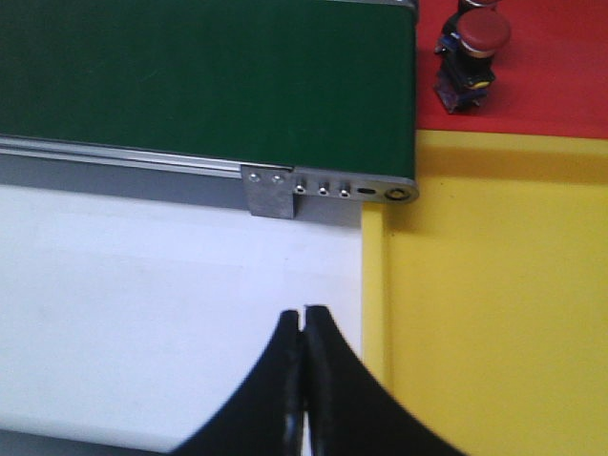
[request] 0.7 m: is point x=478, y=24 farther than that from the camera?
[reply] nope
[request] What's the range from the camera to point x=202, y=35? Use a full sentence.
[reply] From the lens, point x=202, y=35 is about 0.338 m away.
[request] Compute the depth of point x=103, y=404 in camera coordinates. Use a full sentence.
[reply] By my estimate, point x=103, y=404 is 0.304 m from the camera.
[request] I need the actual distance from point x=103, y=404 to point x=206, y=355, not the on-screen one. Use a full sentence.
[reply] The distance separating point x=103, y=404 and point x=206, y=355 is roughly 0.070 m.
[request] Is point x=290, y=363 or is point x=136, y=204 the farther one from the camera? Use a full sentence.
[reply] Between point x=136, y=204 and point x=290, y=363, the one that lies farther from the camera is point x=136, y=204.
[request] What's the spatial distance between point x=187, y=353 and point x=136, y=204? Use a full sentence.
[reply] The segment joining point x=187, y=353 and point x=136, y=204 has a length of 0.123 m.
